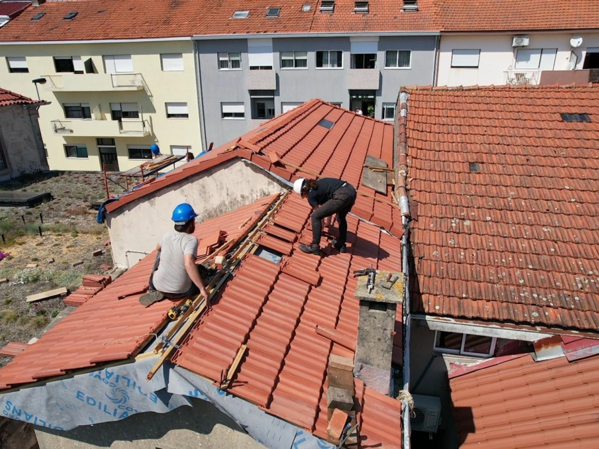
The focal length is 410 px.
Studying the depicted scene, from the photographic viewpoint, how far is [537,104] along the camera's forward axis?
11.0 meters

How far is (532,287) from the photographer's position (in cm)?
743

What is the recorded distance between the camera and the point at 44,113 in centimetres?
3403

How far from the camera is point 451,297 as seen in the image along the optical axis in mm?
7398

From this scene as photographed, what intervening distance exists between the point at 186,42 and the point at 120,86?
6.35 m

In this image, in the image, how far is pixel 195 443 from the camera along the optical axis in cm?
505

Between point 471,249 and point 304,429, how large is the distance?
5.39m

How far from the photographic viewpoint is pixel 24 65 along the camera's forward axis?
1292 inches

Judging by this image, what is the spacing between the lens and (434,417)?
25.5ft

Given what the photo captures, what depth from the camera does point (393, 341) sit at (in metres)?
5.54

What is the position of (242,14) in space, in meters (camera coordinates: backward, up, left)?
(-29.76, 15.22, 4.09)

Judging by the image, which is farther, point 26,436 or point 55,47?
point 55,47

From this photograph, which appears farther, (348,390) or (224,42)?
(224,42)

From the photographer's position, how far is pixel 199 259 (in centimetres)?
665

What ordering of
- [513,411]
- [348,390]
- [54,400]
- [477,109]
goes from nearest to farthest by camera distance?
[348,390] < [54,400] < [513,411] < [477,109]

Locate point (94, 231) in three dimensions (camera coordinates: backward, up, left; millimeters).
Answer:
(-16109, -274, 7997)

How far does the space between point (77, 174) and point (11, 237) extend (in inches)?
315

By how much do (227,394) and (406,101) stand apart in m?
9.86

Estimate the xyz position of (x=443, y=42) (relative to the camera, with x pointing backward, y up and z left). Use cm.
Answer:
(-2660, 1180, -936)

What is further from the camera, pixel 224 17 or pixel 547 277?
pixel 224 17

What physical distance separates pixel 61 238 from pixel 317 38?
20641mm

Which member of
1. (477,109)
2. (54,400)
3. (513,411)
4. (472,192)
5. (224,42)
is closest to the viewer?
(54,400)

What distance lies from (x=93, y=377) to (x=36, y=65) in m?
36.2
